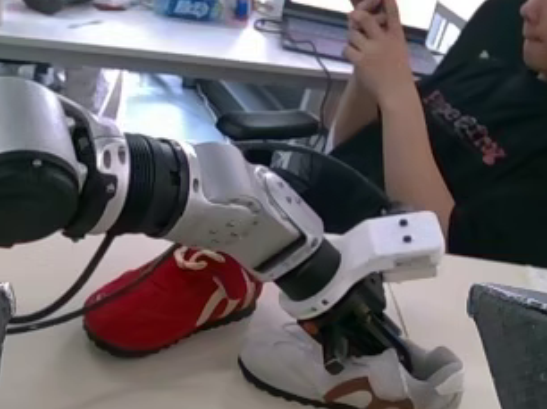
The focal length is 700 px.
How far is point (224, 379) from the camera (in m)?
0.52
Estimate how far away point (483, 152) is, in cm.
95.6
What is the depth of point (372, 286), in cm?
48.1
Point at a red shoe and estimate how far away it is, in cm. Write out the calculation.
Location: (199, 290)
Edge pixels: (157, 266), (184, 336)
Size in the image = √((184 - 157)² + (336 - 266)²) = 75 px
Physical size ≈ 5.9 cm
Depth = focal length × physical size / size in the image = 700 × 5.9 / 75 = 55.1 cm
